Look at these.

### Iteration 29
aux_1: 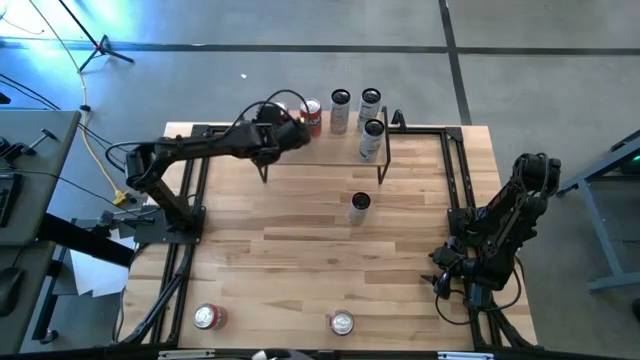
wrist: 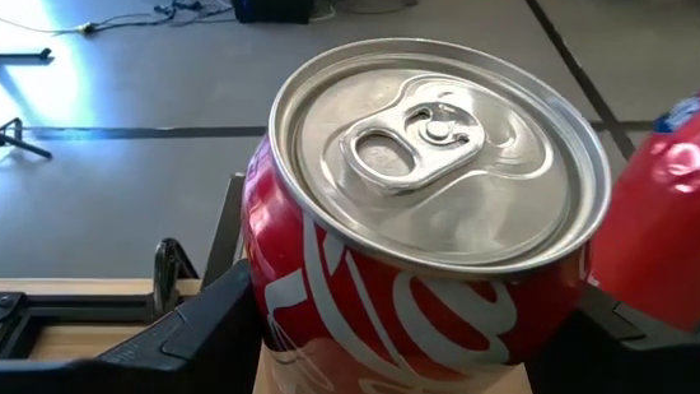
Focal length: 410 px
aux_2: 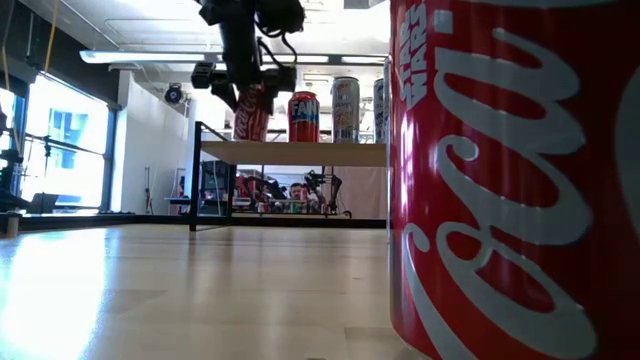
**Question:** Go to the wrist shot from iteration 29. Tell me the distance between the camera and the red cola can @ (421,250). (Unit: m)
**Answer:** Around 0.07 m.

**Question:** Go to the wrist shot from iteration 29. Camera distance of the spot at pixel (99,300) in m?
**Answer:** Around 0.34 m.


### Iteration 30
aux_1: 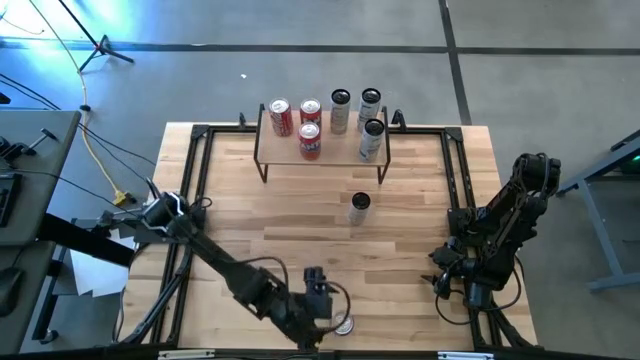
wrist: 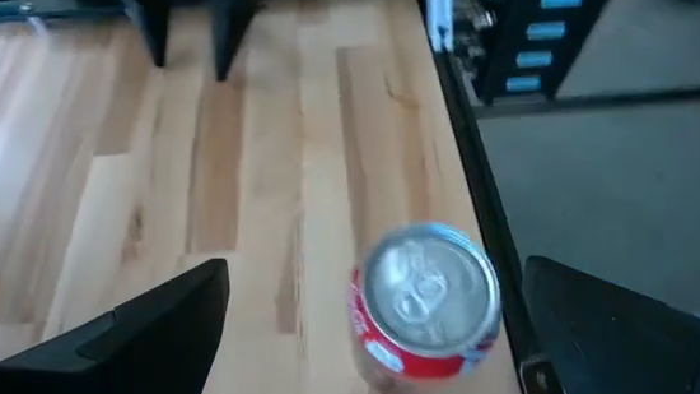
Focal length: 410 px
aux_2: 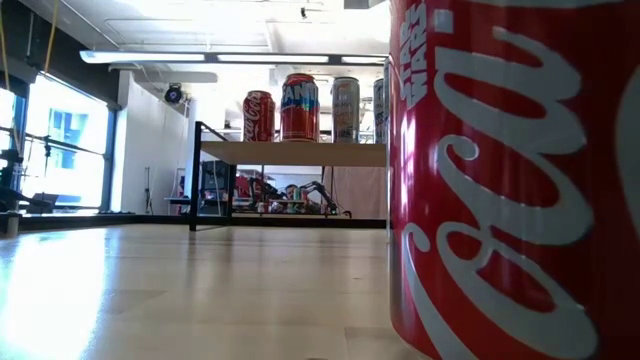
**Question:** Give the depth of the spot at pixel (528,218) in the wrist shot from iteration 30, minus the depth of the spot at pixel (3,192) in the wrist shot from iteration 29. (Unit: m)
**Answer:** -0.45 m.

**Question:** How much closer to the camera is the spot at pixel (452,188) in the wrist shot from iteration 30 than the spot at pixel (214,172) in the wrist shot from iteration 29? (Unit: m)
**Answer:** 1.40 m.

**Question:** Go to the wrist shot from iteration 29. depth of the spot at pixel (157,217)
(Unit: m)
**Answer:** Around 1.59 m.

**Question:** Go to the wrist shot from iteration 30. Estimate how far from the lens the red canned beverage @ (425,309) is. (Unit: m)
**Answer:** Around 0.19 m.

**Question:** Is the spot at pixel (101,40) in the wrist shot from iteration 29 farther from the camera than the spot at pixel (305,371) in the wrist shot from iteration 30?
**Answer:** Yes.

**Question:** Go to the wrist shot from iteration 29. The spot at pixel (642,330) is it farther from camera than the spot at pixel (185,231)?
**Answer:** No.

